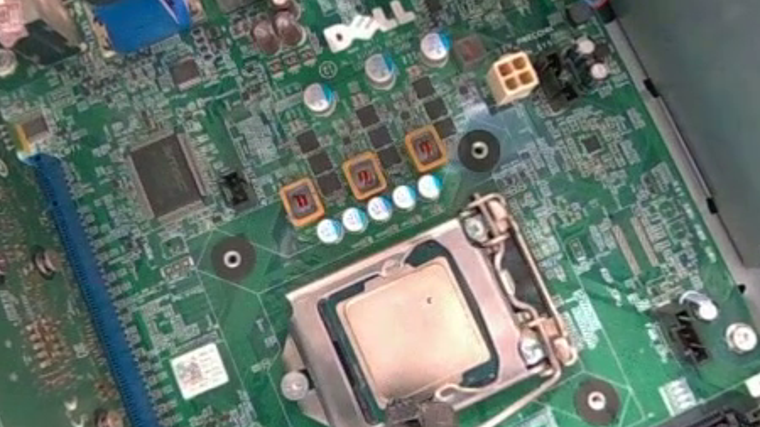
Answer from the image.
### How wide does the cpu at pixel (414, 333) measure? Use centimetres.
~3.2 cm.

